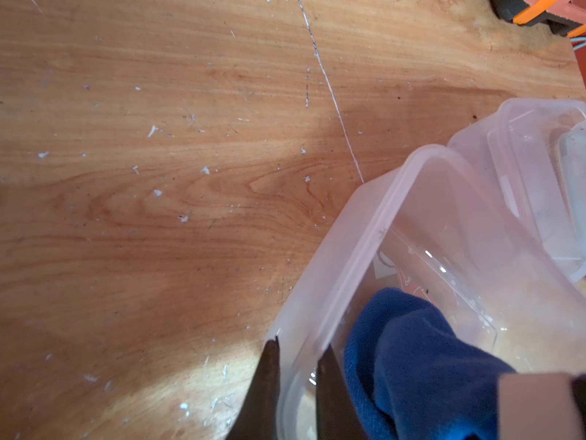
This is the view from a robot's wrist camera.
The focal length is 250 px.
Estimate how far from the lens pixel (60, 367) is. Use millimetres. Around 106 mm.
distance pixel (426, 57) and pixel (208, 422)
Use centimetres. They're about 32.5 cm apart.
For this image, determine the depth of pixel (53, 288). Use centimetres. 10.8 cm.
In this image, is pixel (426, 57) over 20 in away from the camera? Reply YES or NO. NO.
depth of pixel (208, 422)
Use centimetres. Approximately 12.4 cm.
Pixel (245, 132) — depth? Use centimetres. It's about 15.3 cm away.
